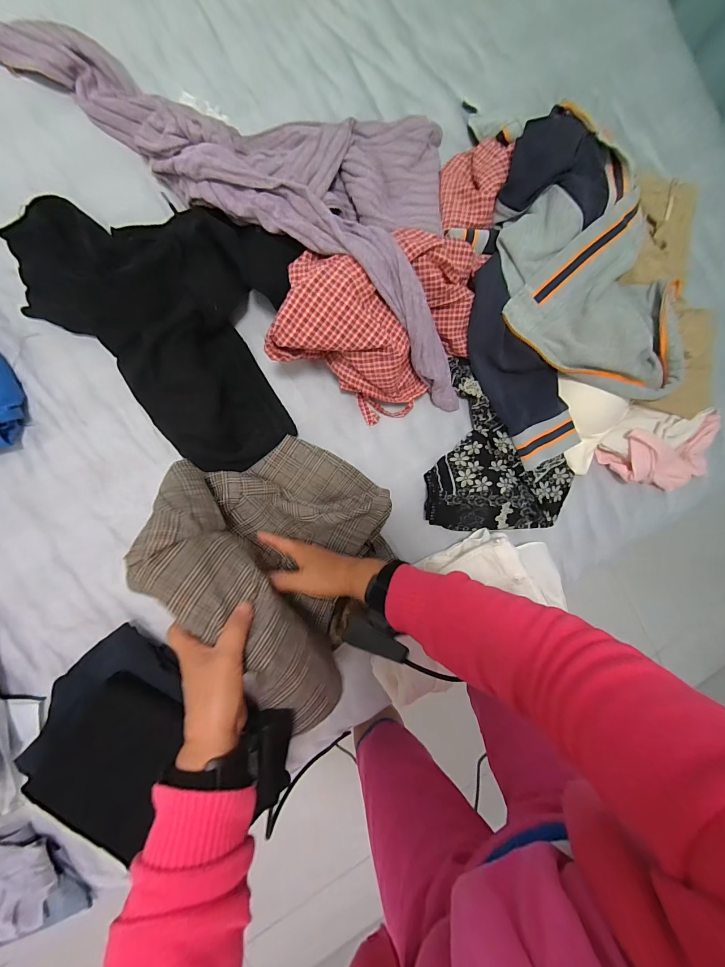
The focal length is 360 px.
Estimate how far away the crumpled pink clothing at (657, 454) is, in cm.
58.4
